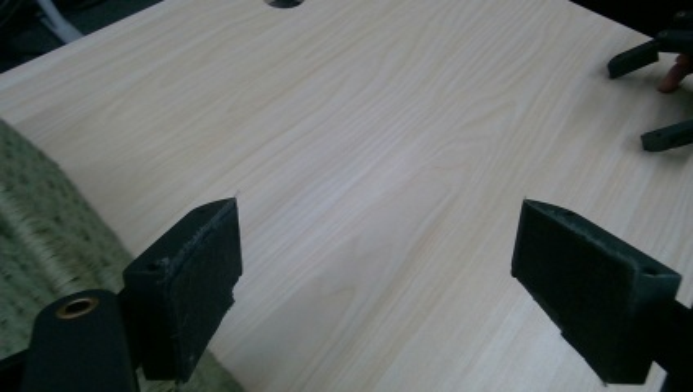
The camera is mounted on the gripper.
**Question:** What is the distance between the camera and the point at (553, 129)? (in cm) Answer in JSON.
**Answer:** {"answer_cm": 32.4}

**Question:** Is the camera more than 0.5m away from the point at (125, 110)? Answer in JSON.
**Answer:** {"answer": false}

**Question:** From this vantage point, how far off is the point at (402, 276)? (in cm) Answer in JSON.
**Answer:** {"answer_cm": 24.6}

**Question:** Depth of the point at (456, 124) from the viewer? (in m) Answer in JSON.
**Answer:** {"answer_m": 0.320}

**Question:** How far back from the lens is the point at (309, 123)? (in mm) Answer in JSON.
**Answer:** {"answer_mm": 312}

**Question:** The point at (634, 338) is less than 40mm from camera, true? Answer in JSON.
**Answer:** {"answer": false}

